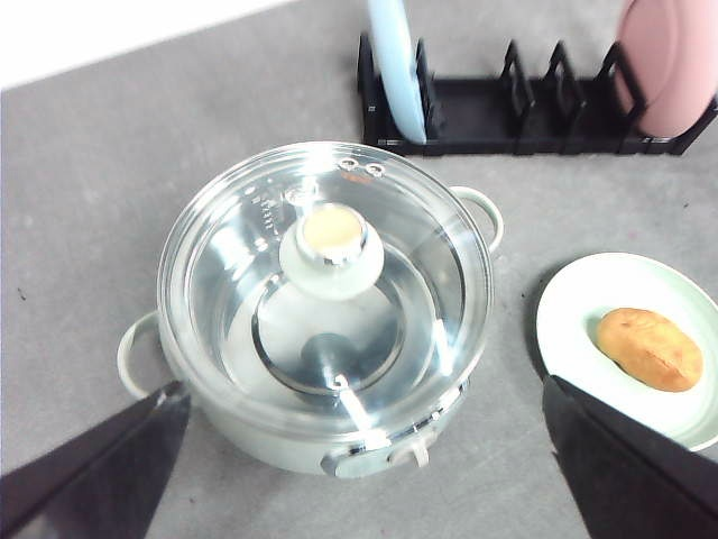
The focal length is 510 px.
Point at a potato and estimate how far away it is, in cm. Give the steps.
Location: (649, 347)
Edge pixels: (634, 377), (667, 319)
Span in pixels = √((667 - 634)² + (377 - 319)²) = 67 px
Actual span ≈ 6.1 cm
Depth = focal length · actual span / span in pixels = 510 · 6.1 / 67 = 46.4 cm
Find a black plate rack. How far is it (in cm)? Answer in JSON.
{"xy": [557, 112], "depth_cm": 66.3}
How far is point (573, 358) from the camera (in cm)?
50.4
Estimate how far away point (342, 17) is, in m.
0.741
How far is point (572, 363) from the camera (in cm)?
50.2
